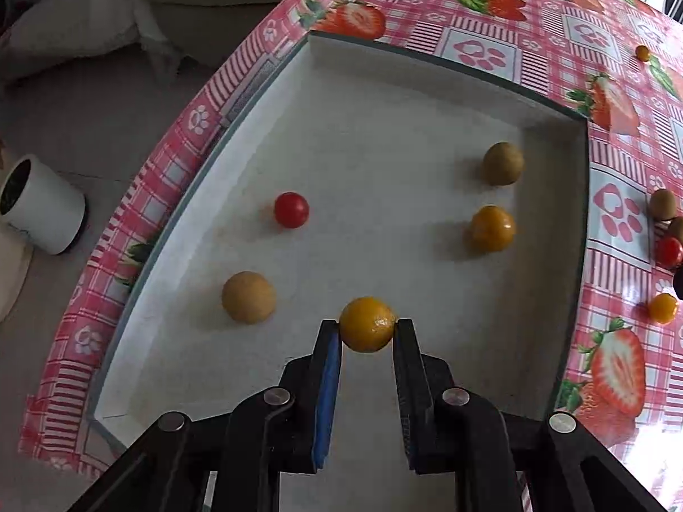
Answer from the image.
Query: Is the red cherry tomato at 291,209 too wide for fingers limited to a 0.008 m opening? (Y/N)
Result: Y
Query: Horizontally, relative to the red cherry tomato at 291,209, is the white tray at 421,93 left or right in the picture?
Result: Right
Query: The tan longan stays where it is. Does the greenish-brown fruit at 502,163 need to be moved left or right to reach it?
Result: Left
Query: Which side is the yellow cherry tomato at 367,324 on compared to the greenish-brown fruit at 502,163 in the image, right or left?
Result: Left
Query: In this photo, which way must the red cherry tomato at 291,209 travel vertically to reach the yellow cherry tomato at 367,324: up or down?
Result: Down
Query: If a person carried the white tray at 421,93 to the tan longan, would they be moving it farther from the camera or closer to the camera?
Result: Closer
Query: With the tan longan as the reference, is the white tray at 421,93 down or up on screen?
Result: Up
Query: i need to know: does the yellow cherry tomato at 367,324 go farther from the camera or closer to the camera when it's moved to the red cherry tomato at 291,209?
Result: Farther
